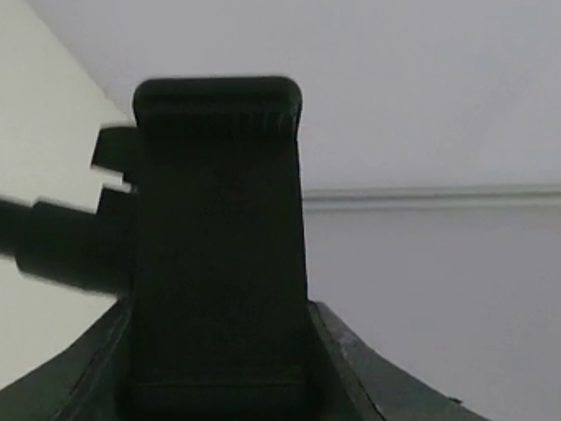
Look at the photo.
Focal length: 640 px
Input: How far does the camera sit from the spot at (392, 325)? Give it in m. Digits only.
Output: 0.996
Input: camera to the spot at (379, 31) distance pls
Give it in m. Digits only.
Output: 0.529
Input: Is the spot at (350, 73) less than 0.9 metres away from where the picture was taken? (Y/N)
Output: Y
